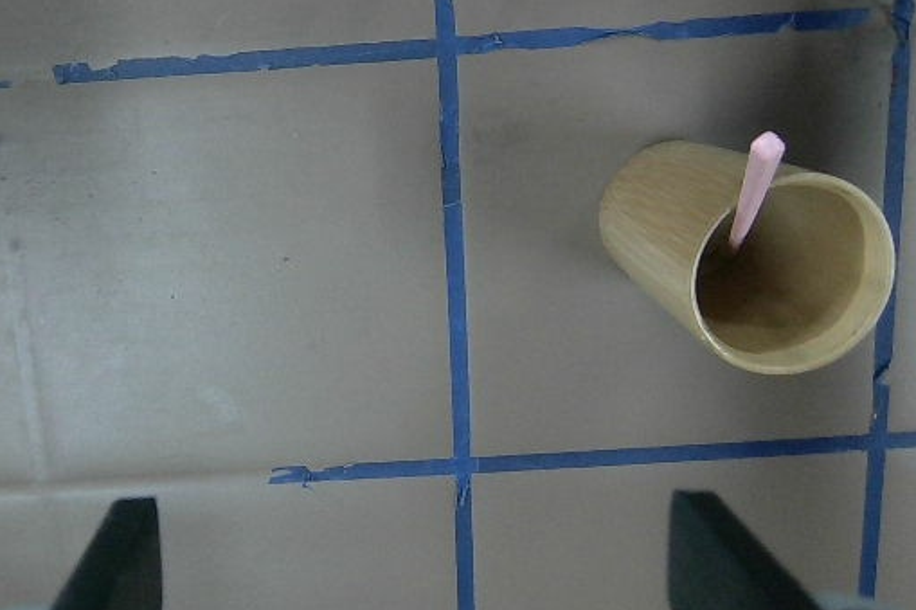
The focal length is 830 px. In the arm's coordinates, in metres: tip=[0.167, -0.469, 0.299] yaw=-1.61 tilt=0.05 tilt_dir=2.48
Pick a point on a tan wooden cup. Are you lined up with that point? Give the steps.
Tan wooden cup: at (785, 306)
Where the gripper would land: (385, 246)
Gap right in the picture ≈ 0.180 m
Gap up in the picture ≈ -0.017 m
Picture right, in the arm's axes = (cos(yaw), sin(yaw)) = (cos(-1.61), sin(-1.61)) = (-0.039, -0.999)
Picture up, in the arm's axes = (-sin(yaw), cos(yaw)) = (0.999, -0.039)
Move = gap right × picture right + gap up × picture up = 0.180 × (-0.039, -0.999) + (-0.017) × (0.999, -0.039) = (-0.024, -0.179) m
New position = tip + move = (0.167, -0.469) + (-0.024, -0.179) = (0.143, -0.648) m
Length of the move = √((-0.024)² + (-0.179)²) = 0.181 m
Lined up (within 0.02 m)? 0.181 ≥ 0.02, so no
